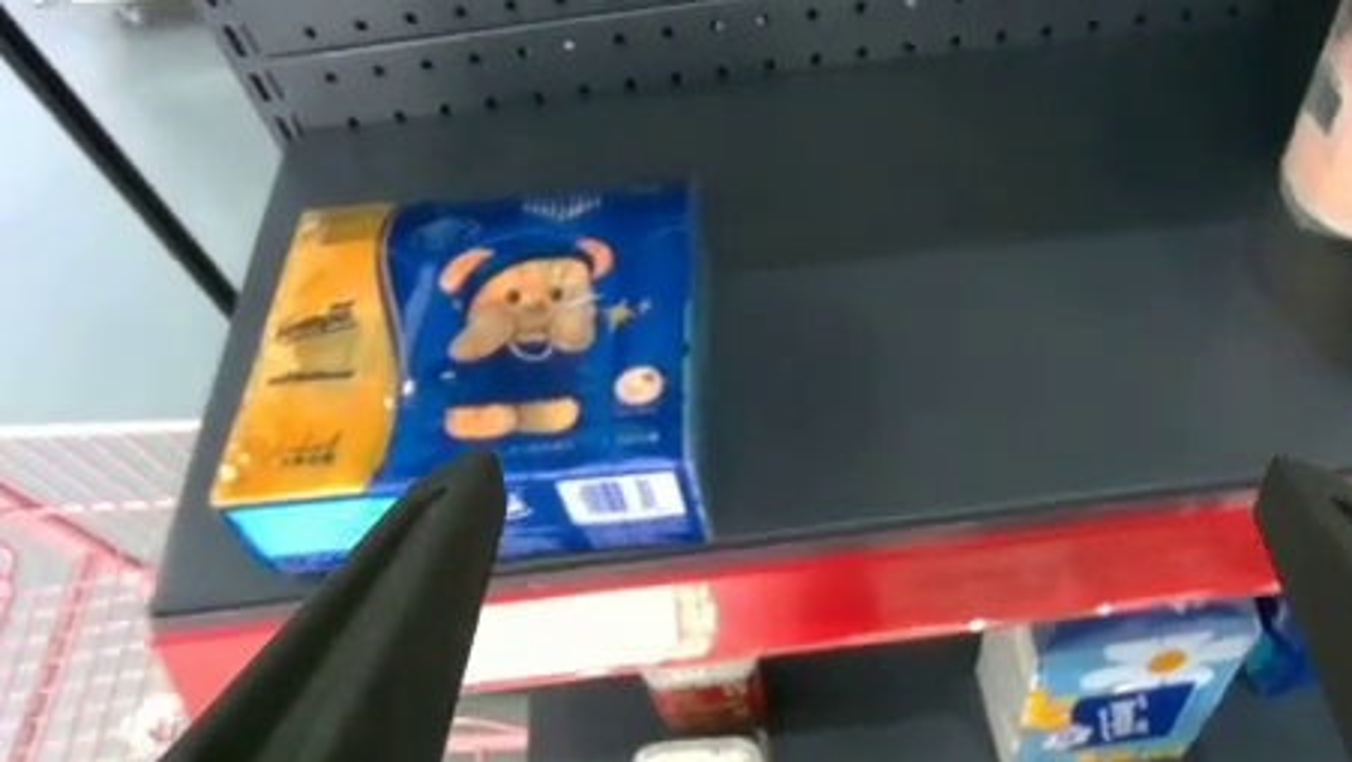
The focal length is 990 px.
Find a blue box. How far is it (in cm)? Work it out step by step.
Location: (478, 328)
Endpoints: (246, 392), (689, 365)
Size in the image = sqrt((689 - 246)**2 + (392 - 365)**2) = 444 px
Real size ~ 15.8 cm
Distance = focal length * real size / size in the image = 990 * 15.8 / 444 = 35.2 cm
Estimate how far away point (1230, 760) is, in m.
0.730
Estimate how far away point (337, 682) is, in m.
0.089
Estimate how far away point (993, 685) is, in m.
0.708
